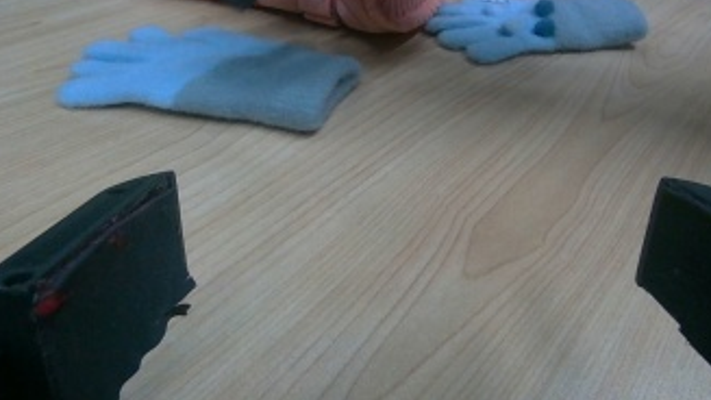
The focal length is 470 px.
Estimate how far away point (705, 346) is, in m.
0.076
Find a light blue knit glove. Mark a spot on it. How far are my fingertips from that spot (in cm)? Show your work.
Where the fingertips would meet: at (407, 207), depth: about 11.4 cm
Light blue knit glove: at (218, 72), depth: about 21.8 cm
Forward = object depth - fingertip depth = 21.8 - 11.4 = 10.4 cm
Right of the fingertips: about -7.9 cm
Down from the fingertips: about -5.6 cm
Straight-line distance = sqrt(forward^2 + right^2 + down^2) = sqrt(10.4^2 + (-7.9)^2 + (-5.6)^2) = 14.2 cm
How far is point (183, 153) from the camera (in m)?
0.193
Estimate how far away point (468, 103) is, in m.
0.235
